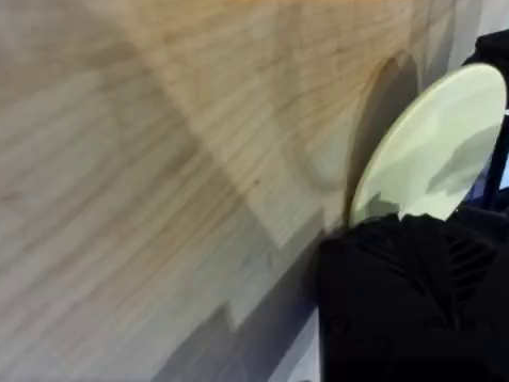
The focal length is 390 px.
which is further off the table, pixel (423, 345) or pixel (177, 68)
pixel (423, 345)
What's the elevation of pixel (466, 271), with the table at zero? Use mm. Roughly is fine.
about 56mm
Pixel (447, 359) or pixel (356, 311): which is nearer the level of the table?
pixel (356, 311)
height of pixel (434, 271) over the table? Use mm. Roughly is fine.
about 47mm
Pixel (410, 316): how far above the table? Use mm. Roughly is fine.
about 46mm
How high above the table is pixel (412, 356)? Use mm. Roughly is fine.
about 52mm
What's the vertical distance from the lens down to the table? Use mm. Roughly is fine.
about 59mm
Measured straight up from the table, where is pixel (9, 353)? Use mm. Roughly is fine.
about 0mm
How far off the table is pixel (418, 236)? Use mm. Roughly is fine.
about 37mm
